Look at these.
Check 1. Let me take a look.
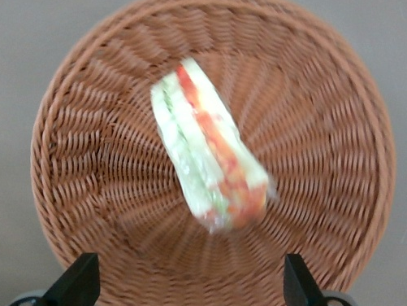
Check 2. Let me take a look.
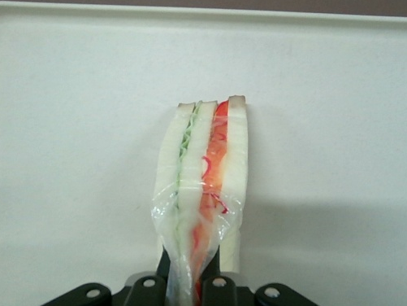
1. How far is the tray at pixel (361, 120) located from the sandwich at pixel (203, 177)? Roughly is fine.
approx 13 cm
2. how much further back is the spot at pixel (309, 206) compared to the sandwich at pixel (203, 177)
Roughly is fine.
7 cm farther.
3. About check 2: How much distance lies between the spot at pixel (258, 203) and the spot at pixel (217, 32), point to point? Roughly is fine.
About 12 cm, straight-line.
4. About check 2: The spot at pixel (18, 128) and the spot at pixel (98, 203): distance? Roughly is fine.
About 8 cm apart.
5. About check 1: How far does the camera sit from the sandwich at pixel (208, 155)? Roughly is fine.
About 18 cm.
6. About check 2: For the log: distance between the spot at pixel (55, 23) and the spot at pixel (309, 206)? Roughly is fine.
It's about 22 cm.
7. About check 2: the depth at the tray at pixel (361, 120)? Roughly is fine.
Roughly 22 cm.
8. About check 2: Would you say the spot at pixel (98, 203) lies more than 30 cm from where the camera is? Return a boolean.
False
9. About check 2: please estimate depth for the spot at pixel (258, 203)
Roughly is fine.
22 cm.
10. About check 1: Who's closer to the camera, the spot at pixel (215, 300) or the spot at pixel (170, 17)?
the spot at pixel (170, 17)
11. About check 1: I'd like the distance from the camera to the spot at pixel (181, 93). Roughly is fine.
Maybe 20 cm.
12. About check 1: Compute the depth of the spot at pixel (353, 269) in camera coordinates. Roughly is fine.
About 25 cm.
